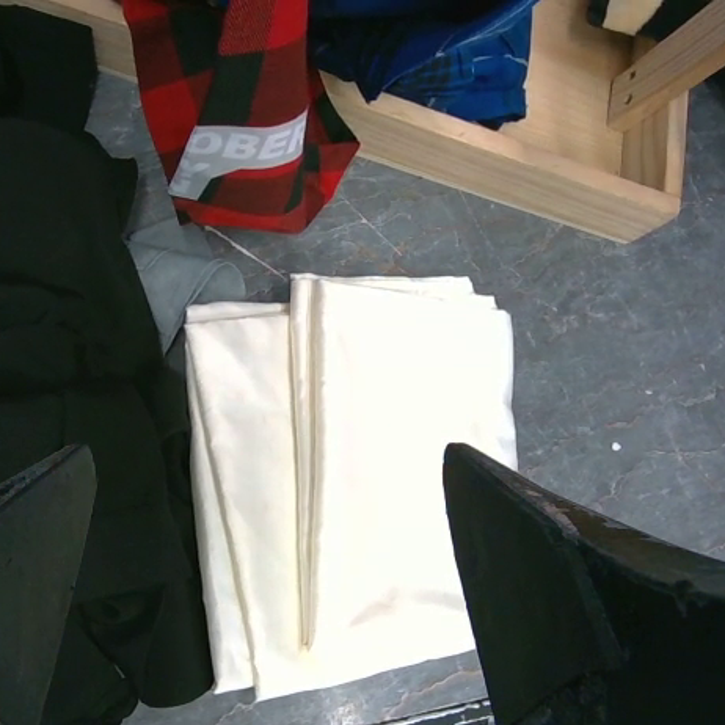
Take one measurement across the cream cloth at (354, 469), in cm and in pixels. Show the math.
Physical size ≈ 24.4 cm
Edges: (346, 279), (363, 674)
Size in the image = sqrt((363 - 346)^2 + (674 - 279)^2) = 395 px
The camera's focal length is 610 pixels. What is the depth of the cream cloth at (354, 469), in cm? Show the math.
Depth = focal length * physical size / size in the image = 610 * 24.4 / 395 = 37.7 cm
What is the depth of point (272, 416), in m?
0.380
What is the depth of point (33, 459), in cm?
27.1
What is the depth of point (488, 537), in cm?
11.6
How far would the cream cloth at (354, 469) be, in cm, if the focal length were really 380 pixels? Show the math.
Depth = focal length * physical size / size in the image = 380 * 24.4 / 395 = 23.5 cm
